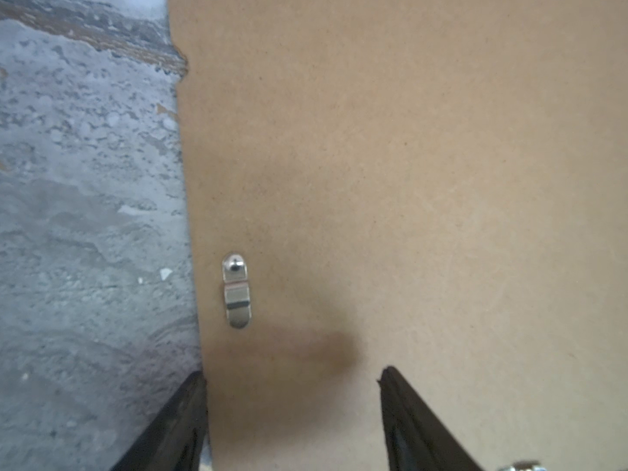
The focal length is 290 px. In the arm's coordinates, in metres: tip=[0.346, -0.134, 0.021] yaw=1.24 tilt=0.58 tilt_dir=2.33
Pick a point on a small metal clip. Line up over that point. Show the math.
Small metal clip: at (234, 268)
Spot straight below the gripper: (285, 376)
Error right in the picture: about -0.017 m
Error up in the picture: about 0.035 m
Picture right, in the arm's axes = (cos(yaw), sin(yaw)) = (cos(1.24), sin(1.24)) = (0.325, 0.946)
Picture up, in the arm's axes = (-sin(yaw), cos(yaw)) = (-0.946, 0.325)
Move = error right * picture right + error up * picture up = -0.017 * (0.325, 0.946) + 0.035 * (-0.946, 0.325) = (-0.039, -0.005) m
Target = tip + move = (0.346, -0.134) + (-0.039, -0.005) = (0.307, -0.139) m
Length of the move = sqrt((-0.039)^2 + (-0.005)^2) = 0.039 m
Lined up to begin with (within 0.02 m)? 0.039 >= 0.02, so no
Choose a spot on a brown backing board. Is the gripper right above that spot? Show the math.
Brown backing board: at (450, 120)
Spot straight below the gripper: (285, 376)
Error right in the picture: about 0.062 m
Error up in the picture: about 0.087 m
Picture right, in the arm's axes = (cos(yaw), sin(yaw)) = (cos(1.24), sin(1.24)) = (0.325, 0.946)
Picture up, in the arm's axes = (-sin(yaw), cos(yaw)) = (-0.946, 0.325)
Move = error right * picture right + error up * picture up = 0.062 * (0.325, 0.946) + 0.087 * (-0.946, 0.325) = (-0.062, 0.087) m
Target = tip + move = (0.346, -0.134) + (-0.062, 0.087) = (0.284, -0.047) m
Length of the move = sqrt((-0.062)^2 + 0.087^2) = 0.107 m
Lined up (within 0.02 m)? 0.107 >= 0.02, so no
